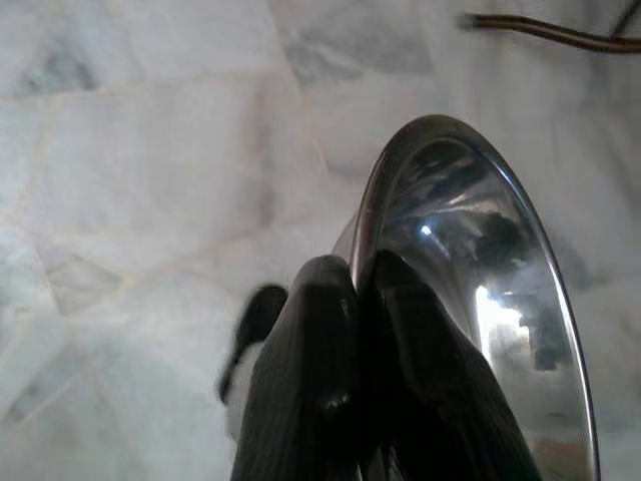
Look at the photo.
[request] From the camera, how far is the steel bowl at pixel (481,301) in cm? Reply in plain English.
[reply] That's 20 centimetres.
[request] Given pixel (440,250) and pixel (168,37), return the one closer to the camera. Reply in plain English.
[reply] Pixel (440,250) is the nearer one.
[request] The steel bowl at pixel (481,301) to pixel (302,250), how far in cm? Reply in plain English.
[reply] About 47 centimetres.
